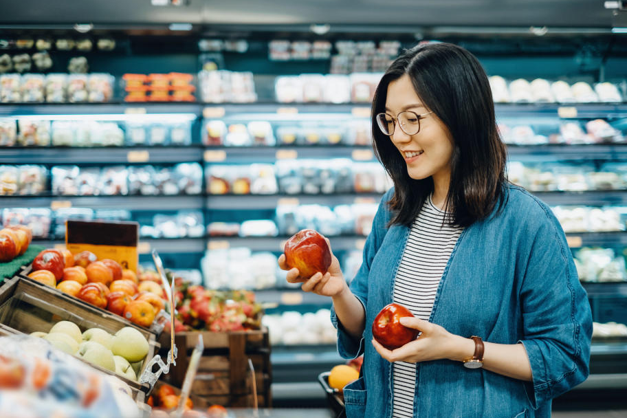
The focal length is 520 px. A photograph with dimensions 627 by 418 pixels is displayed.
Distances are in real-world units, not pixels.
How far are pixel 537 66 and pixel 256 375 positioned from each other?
3.62 m

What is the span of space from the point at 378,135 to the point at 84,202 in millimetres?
3065

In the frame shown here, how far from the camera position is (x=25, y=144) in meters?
3.84

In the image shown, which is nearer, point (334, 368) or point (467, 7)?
point (334, 368)

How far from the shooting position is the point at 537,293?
1.10 metres

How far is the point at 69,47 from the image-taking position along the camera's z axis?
13.1ft

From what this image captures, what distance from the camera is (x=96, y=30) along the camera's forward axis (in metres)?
3.81

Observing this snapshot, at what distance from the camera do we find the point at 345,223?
410cm

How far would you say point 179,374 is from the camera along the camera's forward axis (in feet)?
6.68

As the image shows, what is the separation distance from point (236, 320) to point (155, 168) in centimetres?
226

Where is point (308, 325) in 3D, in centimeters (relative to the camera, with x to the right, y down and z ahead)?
(-4, 89, 396)

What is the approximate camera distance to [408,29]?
3818 millimetres

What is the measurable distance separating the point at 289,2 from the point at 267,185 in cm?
136

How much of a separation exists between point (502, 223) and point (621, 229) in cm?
345

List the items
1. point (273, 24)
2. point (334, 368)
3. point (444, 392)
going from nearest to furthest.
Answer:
point (444, 392), point (334, 368), point (273, 24)

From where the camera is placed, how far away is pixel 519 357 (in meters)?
1.11

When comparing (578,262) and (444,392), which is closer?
(444,392)

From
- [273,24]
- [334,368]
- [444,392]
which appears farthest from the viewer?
[273,24]

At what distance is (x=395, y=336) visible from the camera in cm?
113

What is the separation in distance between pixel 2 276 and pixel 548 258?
1.55m

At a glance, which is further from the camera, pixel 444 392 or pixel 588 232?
pixel 588 232

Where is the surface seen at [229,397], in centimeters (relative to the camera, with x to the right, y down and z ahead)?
(-35, 78, 214)

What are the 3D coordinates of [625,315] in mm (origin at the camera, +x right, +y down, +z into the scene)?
(2532, 868, 4163)
